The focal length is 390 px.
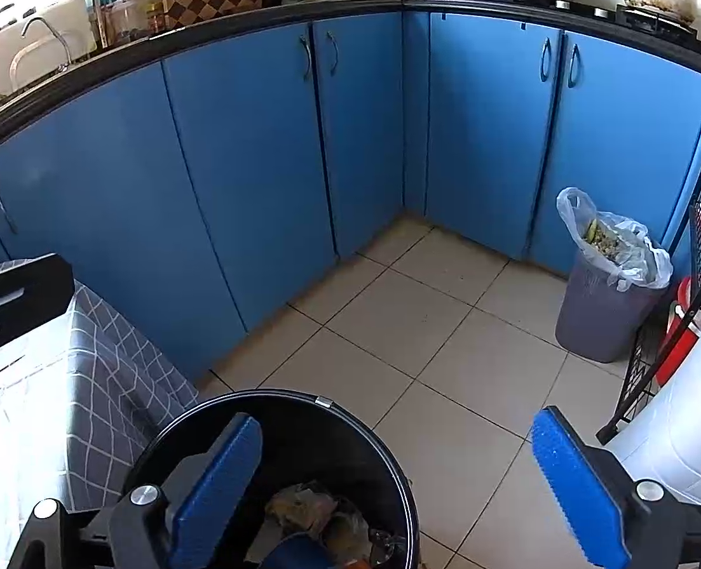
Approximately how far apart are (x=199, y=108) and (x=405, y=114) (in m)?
0.696

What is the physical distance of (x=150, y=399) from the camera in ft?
1.060

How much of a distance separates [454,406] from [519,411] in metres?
0.158

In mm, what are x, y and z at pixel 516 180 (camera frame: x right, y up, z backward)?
(463, 302, -1010)

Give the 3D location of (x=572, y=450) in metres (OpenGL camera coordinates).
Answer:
(0.053, -0.040, -0.078)

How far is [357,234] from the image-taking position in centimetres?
121.7

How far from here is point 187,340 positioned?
2.796ft

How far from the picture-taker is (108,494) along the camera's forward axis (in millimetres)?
212

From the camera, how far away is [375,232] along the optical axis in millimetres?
1289

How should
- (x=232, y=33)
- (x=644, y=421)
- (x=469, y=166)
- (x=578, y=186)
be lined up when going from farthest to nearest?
(x=469, y=166) → (x=578, y=186) → (x=232, y=33) → (x=644, y=421)

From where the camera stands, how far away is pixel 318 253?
1113 mm

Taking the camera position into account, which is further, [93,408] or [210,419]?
[210,419]

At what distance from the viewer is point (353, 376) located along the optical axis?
37.05 inches

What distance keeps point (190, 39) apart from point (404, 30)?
657mm

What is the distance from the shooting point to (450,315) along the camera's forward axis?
3.483 ft

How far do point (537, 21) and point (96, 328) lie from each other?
103.5cm

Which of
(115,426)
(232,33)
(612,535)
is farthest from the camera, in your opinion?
(232,33)

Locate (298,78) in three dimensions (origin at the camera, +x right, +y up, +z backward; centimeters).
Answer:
(-12.8, 46.6, -79.4)

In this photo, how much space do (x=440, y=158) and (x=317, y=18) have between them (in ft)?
1.938

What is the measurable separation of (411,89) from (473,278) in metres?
0.619

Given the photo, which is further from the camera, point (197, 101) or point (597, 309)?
point (597, 309)

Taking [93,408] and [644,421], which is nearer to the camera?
[93,408]

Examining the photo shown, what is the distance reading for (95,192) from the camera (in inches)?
21.92
